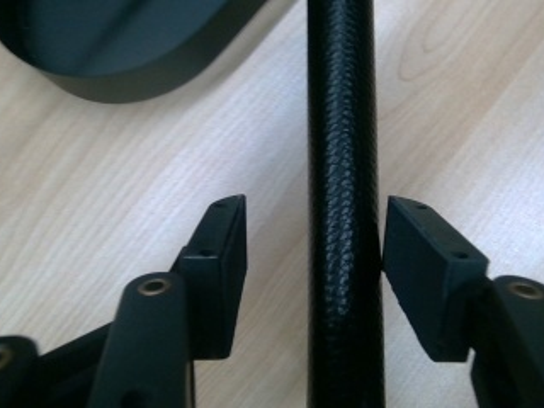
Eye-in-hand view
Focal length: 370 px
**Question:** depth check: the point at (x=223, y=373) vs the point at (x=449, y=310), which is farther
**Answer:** point at (x=223, y=373)

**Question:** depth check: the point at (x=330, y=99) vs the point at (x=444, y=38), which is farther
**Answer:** point at (x=444, y=38)

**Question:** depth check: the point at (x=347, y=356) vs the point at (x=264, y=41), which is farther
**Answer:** point at (x=264, y=41)

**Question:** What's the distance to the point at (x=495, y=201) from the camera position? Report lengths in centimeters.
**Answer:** 18.2

